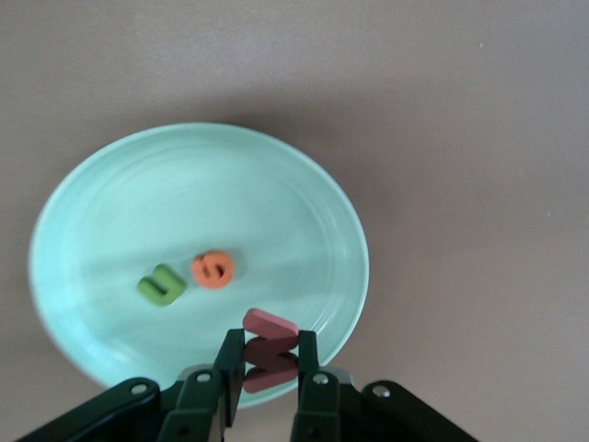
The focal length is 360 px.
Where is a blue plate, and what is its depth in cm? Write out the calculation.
Pixel: (170, 193)
Endpoints: (29, 277), (361, 227)
Apparent span = √((361 − 29)² + (277 − 227)²) = 336 px
Actual span ≈ 19.2 cm
Distance = focal length × actual span / apparent span = 360 × 19.2 / 336 = 20.6 cm
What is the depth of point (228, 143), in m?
0.201
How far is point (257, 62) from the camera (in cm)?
20.0
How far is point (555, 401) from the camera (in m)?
0.329
